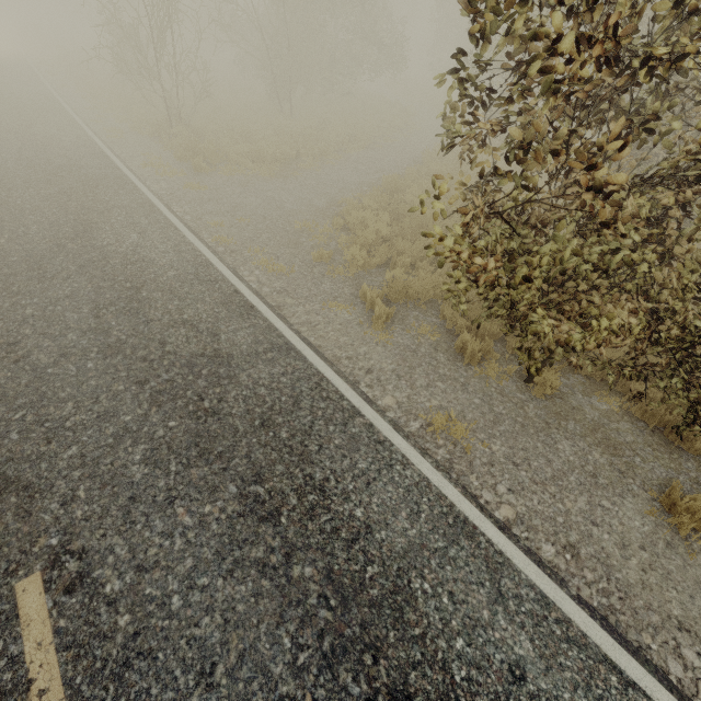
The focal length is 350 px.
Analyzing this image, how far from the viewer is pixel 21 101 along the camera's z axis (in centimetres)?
1578

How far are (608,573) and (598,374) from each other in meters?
3.40

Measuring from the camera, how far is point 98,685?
256cm

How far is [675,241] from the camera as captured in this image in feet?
13.3

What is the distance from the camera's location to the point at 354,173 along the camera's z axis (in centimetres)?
1366

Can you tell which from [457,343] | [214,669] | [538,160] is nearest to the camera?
[538,160]

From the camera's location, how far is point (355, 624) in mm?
2977

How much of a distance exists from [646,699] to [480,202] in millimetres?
4270

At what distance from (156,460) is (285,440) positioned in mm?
1412

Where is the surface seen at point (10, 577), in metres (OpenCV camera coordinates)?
(-2.89, 1.93, 2.97)

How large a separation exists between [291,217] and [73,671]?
9.30 meters

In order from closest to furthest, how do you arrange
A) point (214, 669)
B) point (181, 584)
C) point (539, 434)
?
point (214, 669), point (181, 584), point (539, 434)

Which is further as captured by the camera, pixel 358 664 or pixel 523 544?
pixel 523 544

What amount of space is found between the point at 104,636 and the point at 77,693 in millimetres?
322

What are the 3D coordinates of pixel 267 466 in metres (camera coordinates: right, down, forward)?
(-0.94, 1.31, 3.97)

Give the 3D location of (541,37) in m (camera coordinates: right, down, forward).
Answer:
(0.98, -1.61, 1.80)

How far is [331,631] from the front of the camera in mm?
2924

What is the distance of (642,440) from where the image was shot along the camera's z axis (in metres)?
5.01

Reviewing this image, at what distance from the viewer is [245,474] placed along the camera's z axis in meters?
3.86

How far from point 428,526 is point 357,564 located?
0.86 metres

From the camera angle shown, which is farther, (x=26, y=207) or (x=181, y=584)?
(x=26, y=207)

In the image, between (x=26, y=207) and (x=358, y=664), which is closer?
(x=358, y=664)

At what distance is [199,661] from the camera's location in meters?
2.71
